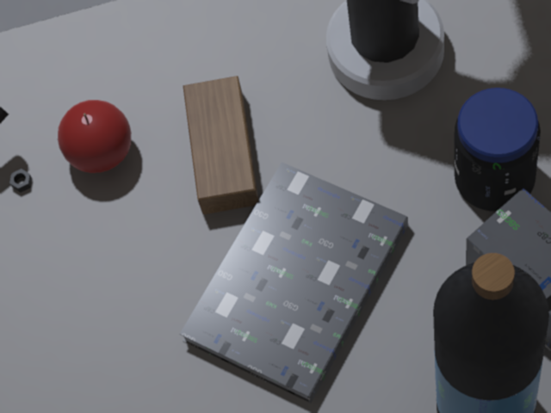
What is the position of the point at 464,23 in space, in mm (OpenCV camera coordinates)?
(195, -189, 1510)

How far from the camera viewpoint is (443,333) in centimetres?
110.9

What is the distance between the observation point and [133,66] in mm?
1531

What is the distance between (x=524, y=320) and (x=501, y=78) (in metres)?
0.448

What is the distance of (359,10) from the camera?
1.390 m

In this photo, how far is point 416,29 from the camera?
1.444m

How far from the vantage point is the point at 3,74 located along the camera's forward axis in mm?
1545

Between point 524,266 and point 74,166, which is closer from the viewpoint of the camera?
point 524,266

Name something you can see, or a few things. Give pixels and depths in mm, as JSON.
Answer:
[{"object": "nut", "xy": [19, 175], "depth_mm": 1482}, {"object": "book", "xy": [295, 281], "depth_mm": 1381}]

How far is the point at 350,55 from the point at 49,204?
1.107 feet

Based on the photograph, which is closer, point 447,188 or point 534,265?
point 534,265

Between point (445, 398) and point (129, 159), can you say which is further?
point (129, 159)

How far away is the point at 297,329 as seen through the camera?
135.9 cm

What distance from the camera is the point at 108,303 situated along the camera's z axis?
141.4cm

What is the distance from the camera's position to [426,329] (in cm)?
136.6

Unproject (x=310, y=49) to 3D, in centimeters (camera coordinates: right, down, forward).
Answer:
(3.6, -16.3, 151.6)

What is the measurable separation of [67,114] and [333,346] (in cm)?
35.2

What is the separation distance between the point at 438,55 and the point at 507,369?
44.7cm
